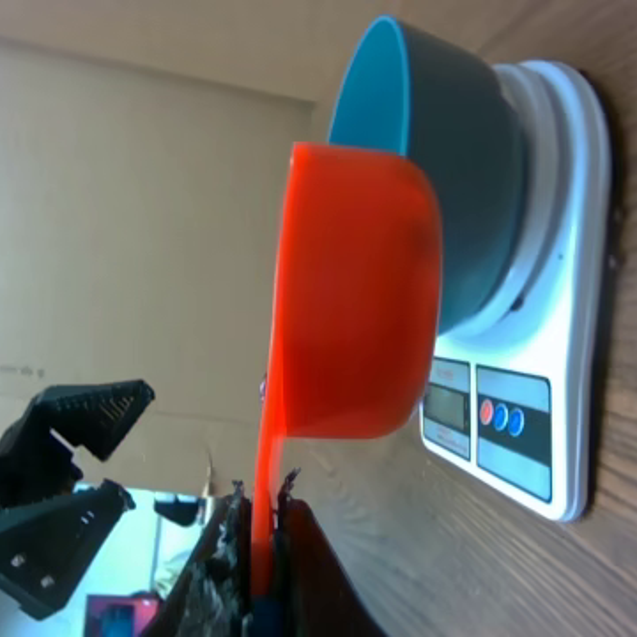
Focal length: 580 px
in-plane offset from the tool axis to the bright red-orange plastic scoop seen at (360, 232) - 1.3 cm right / 4.4 cm up
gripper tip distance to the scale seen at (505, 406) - 22.1 cm
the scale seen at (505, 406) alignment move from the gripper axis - 11.2 cm right / 8.8 cm down
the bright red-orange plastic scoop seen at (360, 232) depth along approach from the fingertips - 1.9 cm
